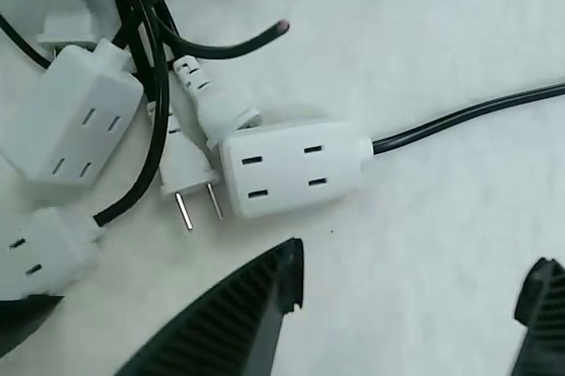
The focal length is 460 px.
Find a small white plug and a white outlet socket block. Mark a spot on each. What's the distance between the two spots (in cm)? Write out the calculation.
Small white plug: at (48, 248), depth ≈ 18.0 cm
White outlet socket block: at (64, 133), depth ≈ 16.6 cm
Offset across the image ≈ 4.6 cm
Depth offset = 18.0 - 16.6 = 1.4 cm
Total distance = √(offset across the image² + depth offset²) = √(4.6² + 1.4²) = 4.8 cm
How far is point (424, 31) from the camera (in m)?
0.186
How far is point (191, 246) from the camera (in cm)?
18.9
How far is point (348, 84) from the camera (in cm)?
18.7
